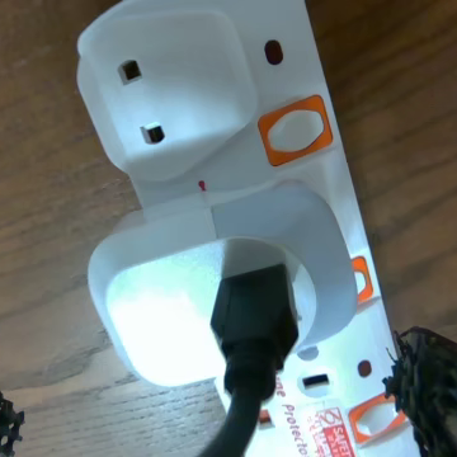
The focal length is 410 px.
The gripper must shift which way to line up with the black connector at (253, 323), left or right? right
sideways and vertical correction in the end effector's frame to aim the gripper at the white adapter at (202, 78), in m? right 0.006 / up 0.061
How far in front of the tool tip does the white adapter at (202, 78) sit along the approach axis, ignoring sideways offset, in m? 0.052
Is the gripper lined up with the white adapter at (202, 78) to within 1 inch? No.
